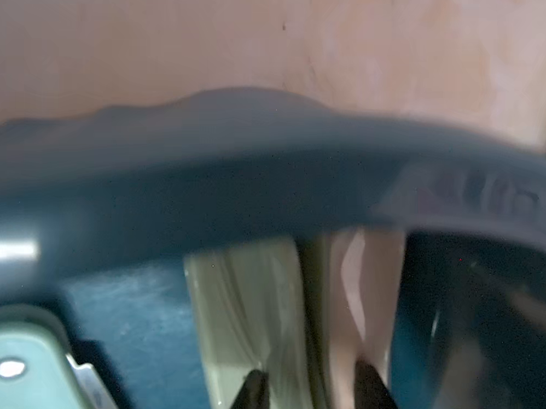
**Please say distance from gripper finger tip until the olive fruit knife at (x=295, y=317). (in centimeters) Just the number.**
2.2

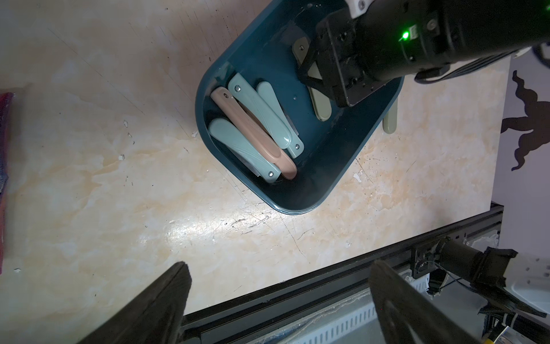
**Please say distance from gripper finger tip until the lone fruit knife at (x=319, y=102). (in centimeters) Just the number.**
21.2

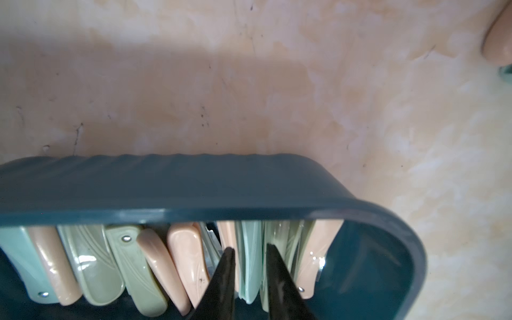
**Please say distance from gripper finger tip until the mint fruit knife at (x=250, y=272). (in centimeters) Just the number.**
3.5

